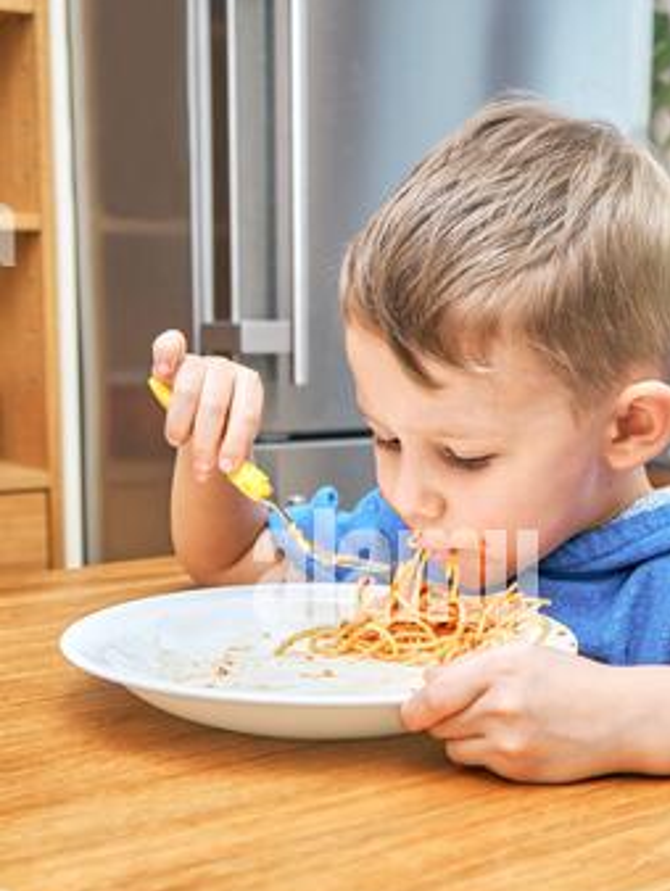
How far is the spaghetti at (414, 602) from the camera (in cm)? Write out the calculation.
Endpoints: (280, 652), (546, 623)
Actual span ≈ 17.6 cm
Span in the image = sqrt((546 - 280)^2 + (652 - 623)^2) = 268 px
Focal length ≈ 1390 px
Distance = focal length * actual span / span in the image = 1390 * 17.6 / 268 = 91.3 cm
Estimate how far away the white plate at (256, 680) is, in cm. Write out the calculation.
Endpoints: (77, 667), (423, 670)
Actual span ≈ 21.7 cm
Span in the image = sqrt((423 - 77)^2 + (670 - 667)^2) = 346 px
Distance = focal length * actual span / span in the image = 1390 * 21.7 / 346 = 87.2 cm
